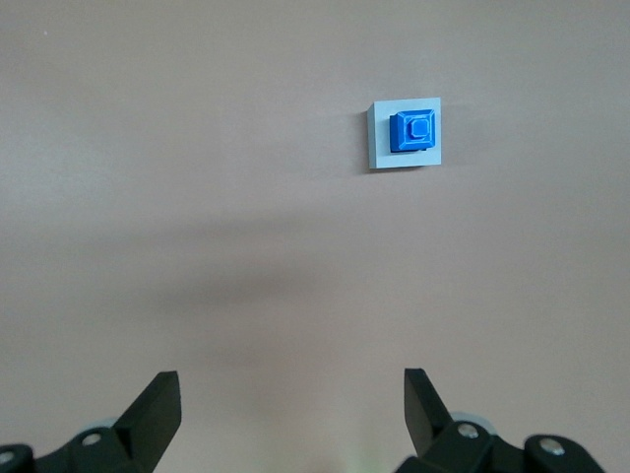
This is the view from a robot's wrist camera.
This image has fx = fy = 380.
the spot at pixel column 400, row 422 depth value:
0.68 m
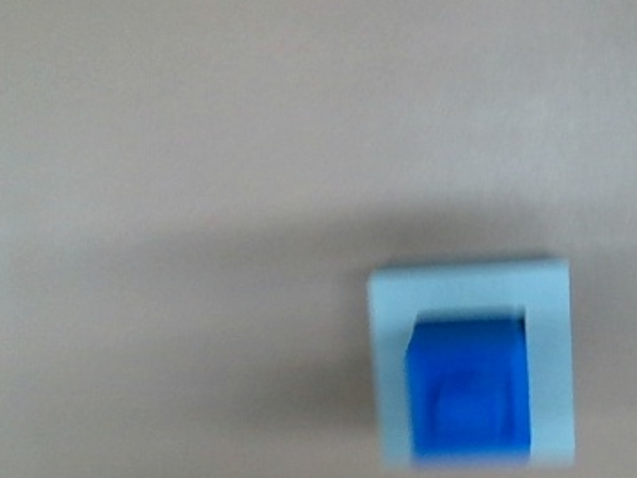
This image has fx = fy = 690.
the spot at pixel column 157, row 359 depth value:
0.43 m
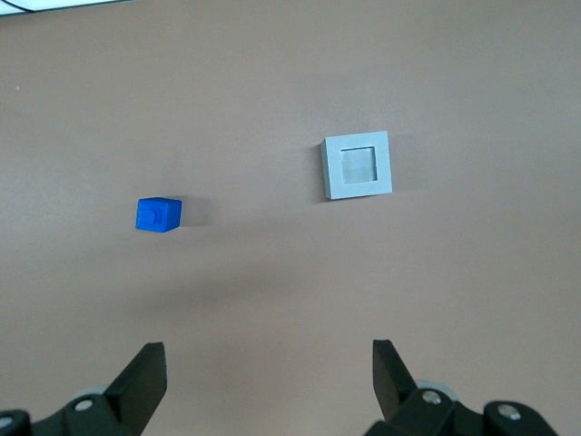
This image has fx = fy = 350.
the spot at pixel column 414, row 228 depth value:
0.60 m
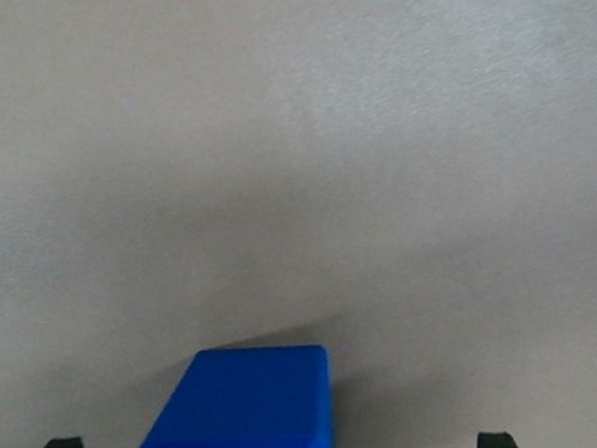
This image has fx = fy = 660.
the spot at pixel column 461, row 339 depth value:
0.22 m
